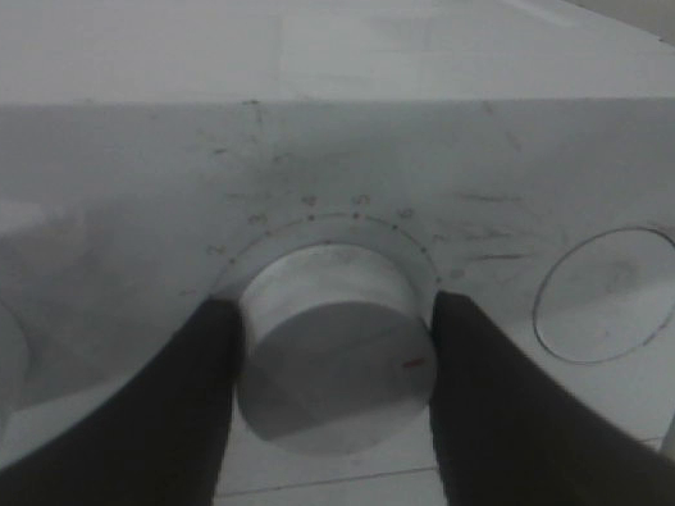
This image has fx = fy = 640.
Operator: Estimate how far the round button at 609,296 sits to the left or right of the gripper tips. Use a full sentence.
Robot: The left/right gap between the gripper fingers and the round button at 609,296 measures 6.3 cm right.
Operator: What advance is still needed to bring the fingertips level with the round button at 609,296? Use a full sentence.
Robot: The axial distance from the jaws to the round button at 609,296 is 2.2 cm.
